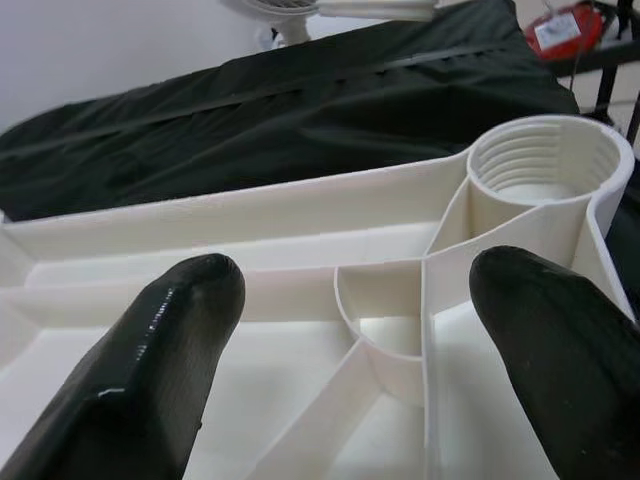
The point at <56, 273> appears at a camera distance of 0.231 m.
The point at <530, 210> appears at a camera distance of 0.120 m.
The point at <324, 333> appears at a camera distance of 0.146 m.
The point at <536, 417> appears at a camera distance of 0.076 m.
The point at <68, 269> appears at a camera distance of 0.232 m.
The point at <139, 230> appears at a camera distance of 0.213 m.
